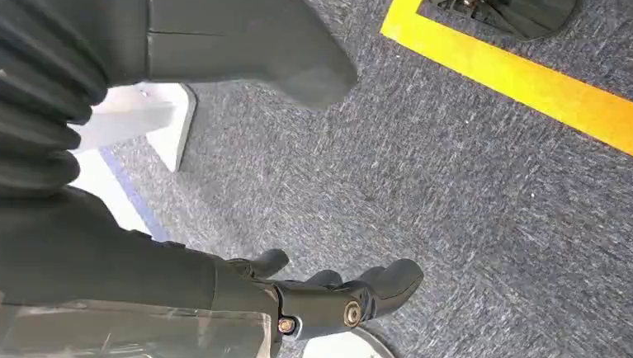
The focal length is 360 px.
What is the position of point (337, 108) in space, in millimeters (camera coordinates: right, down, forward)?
(52, -168, 855)

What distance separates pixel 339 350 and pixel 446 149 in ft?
1.829

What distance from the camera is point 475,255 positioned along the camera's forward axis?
66.0 cm

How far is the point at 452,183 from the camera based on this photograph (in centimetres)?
68.0

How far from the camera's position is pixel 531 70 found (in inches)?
22.56

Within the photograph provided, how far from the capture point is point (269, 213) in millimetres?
1060

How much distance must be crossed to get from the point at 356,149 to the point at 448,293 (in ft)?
1.194

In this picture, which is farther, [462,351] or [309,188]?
[309,188]

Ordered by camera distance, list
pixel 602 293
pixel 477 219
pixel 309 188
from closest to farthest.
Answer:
pixel 602 293
pixel 477 219
pixel 309 188

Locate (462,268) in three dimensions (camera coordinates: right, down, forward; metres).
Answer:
(0.283, 0.174, 0.681)

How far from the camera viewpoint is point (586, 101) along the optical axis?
528mm

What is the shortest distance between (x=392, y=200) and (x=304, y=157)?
27.9 centimetres

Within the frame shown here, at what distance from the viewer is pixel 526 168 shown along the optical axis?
0.590 metres

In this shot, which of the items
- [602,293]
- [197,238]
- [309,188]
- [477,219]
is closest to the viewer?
[602,293]

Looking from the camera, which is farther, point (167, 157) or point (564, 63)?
point (167, 157)

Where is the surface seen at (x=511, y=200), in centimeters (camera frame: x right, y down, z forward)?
(34.0, 3.7, 61.1)

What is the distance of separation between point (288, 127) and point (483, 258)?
0.581 metres

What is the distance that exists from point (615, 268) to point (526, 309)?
0.154 meters

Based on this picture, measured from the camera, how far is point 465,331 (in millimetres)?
686

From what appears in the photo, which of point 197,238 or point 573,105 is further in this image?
point 197,238

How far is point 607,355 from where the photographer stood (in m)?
0.538

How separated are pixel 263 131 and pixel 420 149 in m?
0.501

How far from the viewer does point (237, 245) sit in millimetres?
1181
